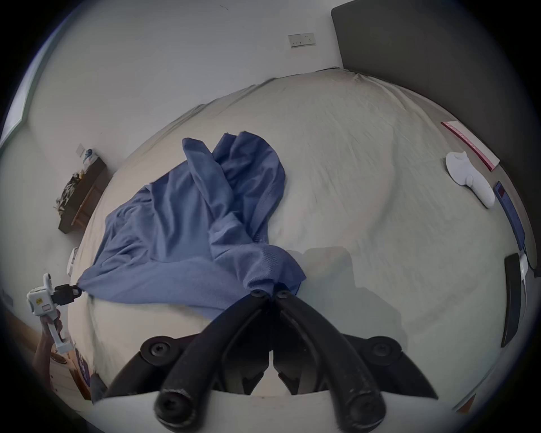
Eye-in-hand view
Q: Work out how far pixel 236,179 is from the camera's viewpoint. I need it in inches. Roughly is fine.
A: Around 10 in
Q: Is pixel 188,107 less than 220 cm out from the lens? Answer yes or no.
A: Yes
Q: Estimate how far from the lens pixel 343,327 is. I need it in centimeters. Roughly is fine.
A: Around 13 cm
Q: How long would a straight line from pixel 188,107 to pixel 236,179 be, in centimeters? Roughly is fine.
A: Around 113 cm
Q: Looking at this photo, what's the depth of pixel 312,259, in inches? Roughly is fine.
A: Around 7 in
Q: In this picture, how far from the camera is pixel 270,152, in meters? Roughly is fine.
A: Around 0.25 m
